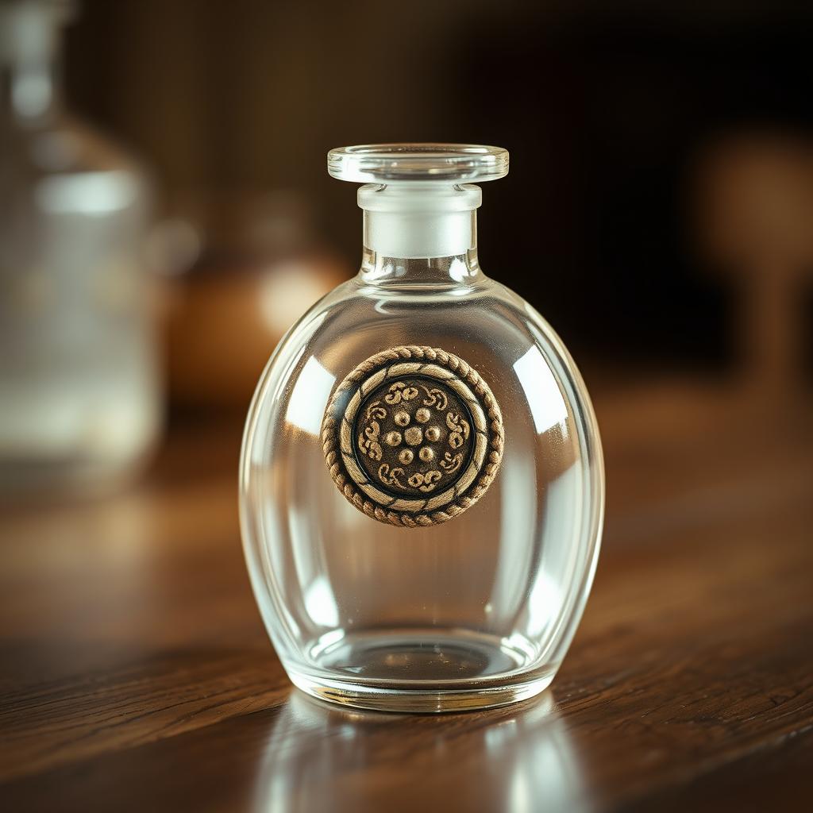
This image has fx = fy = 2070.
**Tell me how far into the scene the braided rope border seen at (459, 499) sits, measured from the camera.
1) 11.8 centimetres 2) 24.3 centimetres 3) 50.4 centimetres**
3

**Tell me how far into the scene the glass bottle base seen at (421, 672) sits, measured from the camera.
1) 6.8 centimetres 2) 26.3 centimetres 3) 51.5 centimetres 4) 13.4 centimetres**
3

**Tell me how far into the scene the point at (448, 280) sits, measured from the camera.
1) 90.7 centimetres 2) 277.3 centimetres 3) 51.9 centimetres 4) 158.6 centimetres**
3

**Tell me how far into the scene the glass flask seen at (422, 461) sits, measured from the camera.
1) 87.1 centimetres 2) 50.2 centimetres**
2

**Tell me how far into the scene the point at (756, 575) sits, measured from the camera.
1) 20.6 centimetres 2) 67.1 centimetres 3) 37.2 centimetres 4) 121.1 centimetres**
2

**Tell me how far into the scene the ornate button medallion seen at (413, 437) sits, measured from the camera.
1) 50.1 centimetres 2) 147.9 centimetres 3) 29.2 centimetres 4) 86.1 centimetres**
1

